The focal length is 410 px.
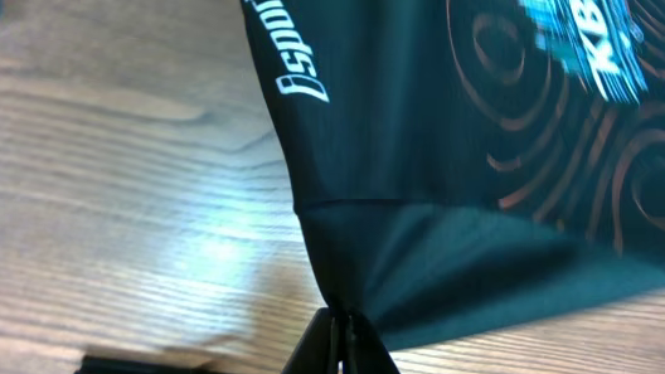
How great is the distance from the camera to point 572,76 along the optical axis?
23.0 centimetres

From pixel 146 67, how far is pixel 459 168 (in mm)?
183

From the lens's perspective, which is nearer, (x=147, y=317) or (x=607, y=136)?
(x=607, y=136)

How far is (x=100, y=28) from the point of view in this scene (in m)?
0.21

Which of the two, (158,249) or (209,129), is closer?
(209,129)

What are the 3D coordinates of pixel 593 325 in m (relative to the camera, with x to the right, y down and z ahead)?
(0.208, 0.110, 0.318)

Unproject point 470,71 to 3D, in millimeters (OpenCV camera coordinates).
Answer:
(77, -64, 224)

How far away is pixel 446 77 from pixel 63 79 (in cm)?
20.7

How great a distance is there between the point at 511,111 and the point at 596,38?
0.06 meters

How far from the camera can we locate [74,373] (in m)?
0.29

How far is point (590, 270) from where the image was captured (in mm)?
288

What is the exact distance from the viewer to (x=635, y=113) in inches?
9.56

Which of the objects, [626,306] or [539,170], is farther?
[626,306]

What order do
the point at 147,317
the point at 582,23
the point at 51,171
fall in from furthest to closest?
1. the point at 147,317
2. the point at 51,171
3. the point at 582,23

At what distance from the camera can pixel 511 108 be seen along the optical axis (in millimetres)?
234

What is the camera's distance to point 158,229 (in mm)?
262

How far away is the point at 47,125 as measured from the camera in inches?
9.08

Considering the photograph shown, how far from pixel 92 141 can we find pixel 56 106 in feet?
0.08

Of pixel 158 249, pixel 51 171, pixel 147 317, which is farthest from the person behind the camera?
pixel 147 317

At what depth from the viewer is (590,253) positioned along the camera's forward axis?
279mm

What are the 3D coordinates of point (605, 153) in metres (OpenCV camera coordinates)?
(0.172, -0.021, 0.251)

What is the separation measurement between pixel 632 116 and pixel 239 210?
250 millimetres

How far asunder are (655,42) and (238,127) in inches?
9.57
